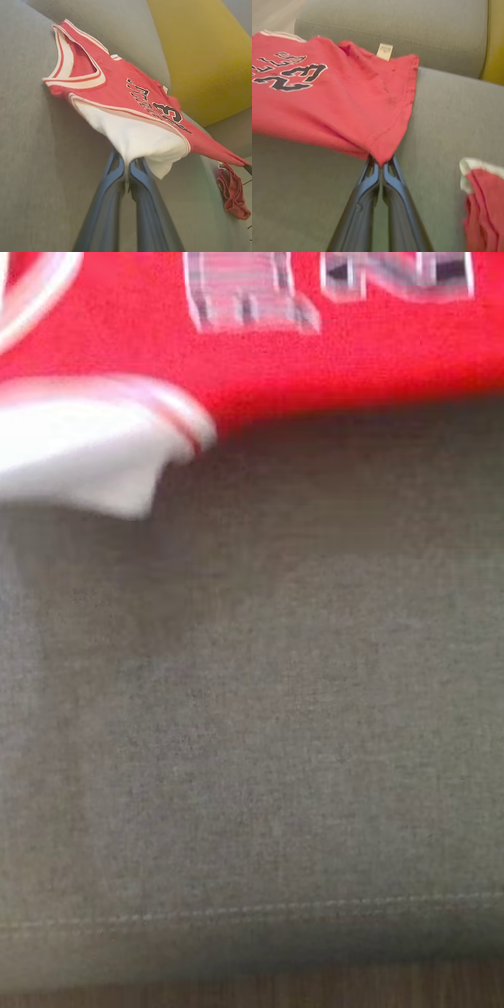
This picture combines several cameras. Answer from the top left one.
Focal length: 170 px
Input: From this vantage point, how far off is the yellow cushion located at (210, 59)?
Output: 73.0 centimetres
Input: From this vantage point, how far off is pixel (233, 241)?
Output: 44.6 centimetres
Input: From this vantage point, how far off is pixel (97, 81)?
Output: 24.4 centimetres
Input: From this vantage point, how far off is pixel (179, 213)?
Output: 29.8 centimetres
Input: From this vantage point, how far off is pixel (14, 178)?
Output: 14.4 centimetres
